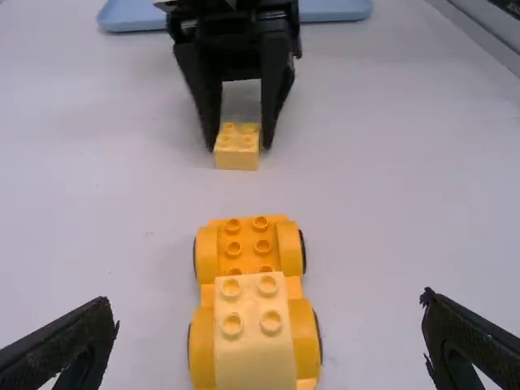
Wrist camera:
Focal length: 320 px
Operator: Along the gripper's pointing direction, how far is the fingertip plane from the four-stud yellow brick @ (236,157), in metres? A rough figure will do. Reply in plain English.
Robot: Counting only the direction the gripper points, the four-stud yellow brick @ (236,157) is ahead of the jaw tips by 0.16 metres.
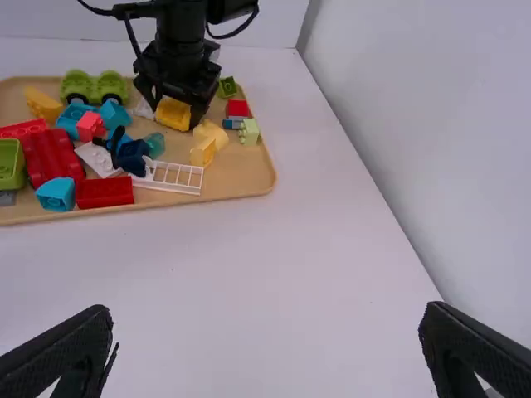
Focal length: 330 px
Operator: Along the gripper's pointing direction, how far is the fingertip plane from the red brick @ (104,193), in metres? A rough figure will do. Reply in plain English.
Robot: Counting only the direction the gripper points, the red brick @ (104,193) is ahead of the jaw tips by 0.29 metres.
